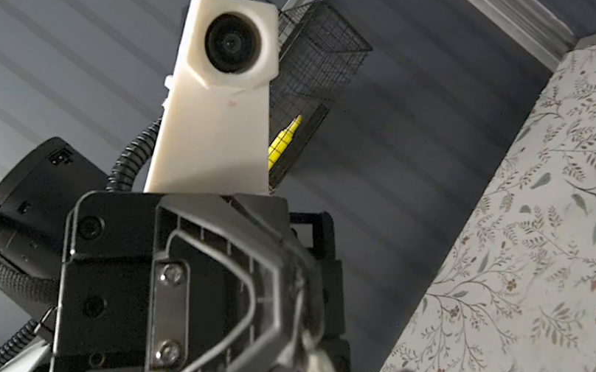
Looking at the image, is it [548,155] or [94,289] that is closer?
[94,289]

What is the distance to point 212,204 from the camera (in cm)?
15.7

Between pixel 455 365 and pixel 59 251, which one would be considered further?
pixel 455 365

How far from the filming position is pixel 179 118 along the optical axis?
0.603 feet

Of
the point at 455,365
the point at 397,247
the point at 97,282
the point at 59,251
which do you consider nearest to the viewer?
the point at 97,282

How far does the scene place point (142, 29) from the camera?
687 millimetres

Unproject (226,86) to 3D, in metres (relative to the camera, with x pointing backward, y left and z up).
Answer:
(-0.186, 0.027, 0.036)

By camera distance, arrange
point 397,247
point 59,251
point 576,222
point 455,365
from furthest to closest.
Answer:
point 397,247 → point 455,365 → point 576,222 → point 59,251

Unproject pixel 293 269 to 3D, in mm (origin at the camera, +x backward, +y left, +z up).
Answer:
(-112, 1, -16)

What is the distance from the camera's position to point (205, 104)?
186 millimetres

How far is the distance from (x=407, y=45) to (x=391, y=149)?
0.506ft

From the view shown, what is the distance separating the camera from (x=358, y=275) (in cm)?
75.8

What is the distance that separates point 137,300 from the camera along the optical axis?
0.18 m

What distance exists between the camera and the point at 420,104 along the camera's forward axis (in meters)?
0.75

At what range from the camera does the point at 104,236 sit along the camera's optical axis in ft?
0.55

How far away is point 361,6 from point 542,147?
12.57 inches

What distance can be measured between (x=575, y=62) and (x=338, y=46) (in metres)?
0.34

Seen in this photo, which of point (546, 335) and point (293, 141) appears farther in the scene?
point (293, 141)

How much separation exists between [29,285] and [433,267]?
2.050 ft

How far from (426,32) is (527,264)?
36.7 cm

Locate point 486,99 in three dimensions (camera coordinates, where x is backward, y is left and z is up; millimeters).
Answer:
(-768, -297, 131)

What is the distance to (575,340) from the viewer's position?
44.4cm

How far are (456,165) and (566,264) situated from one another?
28.8 centimetres
